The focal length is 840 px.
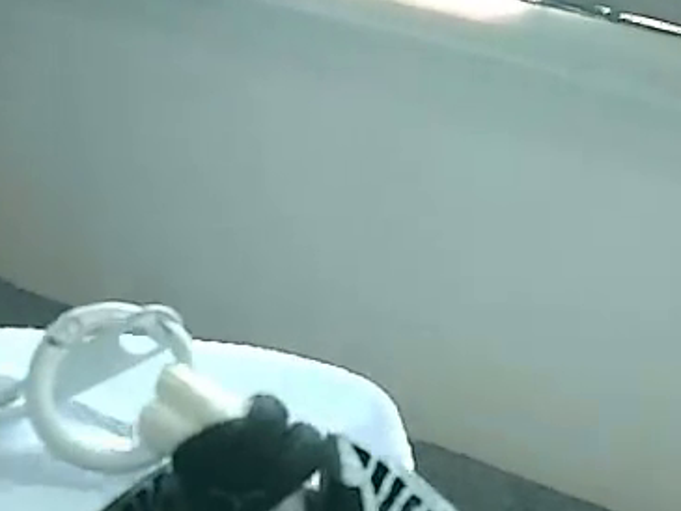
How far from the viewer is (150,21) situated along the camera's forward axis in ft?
1.74

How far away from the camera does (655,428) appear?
0.48m

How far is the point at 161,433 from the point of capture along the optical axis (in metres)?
0.11

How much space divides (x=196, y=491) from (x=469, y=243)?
1.304 ft

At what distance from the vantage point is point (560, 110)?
45.4 cm

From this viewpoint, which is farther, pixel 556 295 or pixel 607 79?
pixel 556 295

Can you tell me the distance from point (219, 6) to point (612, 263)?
0.27m

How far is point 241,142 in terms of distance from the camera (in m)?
0.53

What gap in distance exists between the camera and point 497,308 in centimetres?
49.9

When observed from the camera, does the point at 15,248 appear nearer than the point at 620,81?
No

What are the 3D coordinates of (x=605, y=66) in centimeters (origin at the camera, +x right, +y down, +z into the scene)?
(12.5, -8.9, 40.6)

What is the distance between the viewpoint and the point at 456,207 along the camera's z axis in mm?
491

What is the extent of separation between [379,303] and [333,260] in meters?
0.04

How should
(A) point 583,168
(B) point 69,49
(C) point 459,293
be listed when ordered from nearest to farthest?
(A) point 583,168 < (C) point 459,293 < (B) point 69,49

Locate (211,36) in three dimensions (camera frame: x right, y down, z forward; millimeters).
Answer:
(-78, -132, 517)

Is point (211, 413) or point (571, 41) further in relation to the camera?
point (571, 41)

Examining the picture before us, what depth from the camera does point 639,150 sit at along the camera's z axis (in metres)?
0.45

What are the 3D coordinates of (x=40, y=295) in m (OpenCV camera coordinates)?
(-0.224, 0.030, 0.625)

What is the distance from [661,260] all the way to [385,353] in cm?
17.4

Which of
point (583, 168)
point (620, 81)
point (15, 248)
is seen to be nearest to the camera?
point (620, 81)

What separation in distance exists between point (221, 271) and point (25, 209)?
0.16m

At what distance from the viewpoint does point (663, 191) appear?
1.464ft

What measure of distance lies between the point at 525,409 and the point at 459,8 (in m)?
0.24
